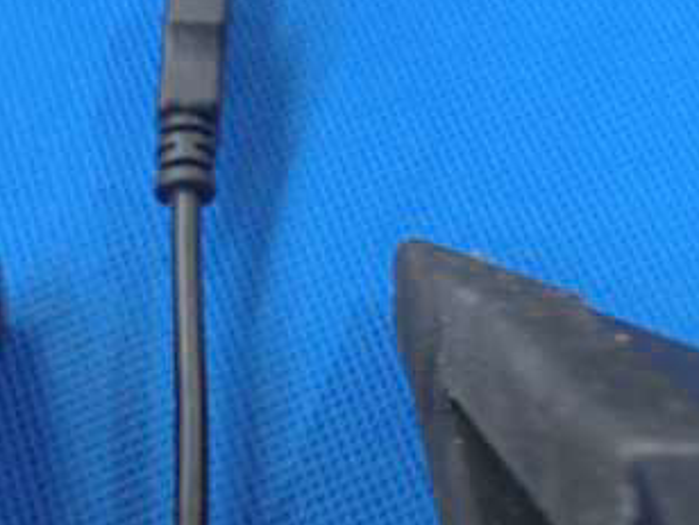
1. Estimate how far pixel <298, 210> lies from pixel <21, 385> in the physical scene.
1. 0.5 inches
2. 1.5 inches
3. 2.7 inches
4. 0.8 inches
2
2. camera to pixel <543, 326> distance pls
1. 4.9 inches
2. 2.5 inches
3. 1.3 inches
1
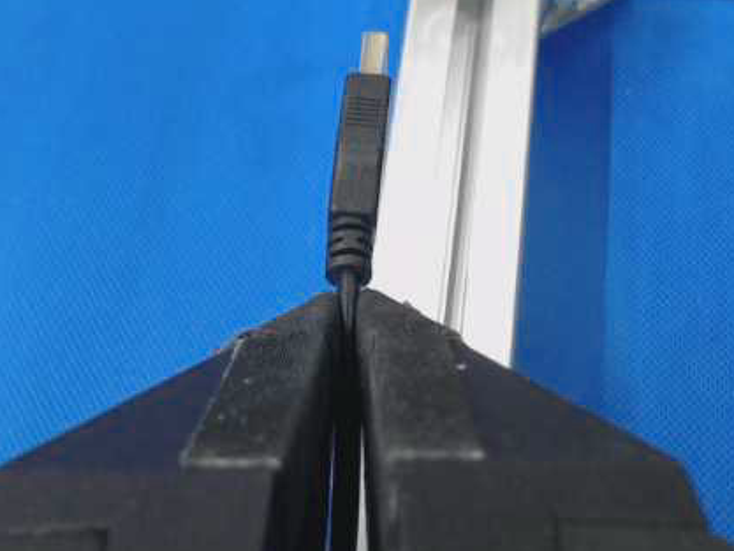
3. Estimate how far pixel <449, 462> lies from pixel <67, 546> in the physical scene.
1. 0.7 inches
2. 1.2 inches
2
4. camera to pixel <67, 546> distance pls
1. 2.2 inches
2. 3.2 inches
2
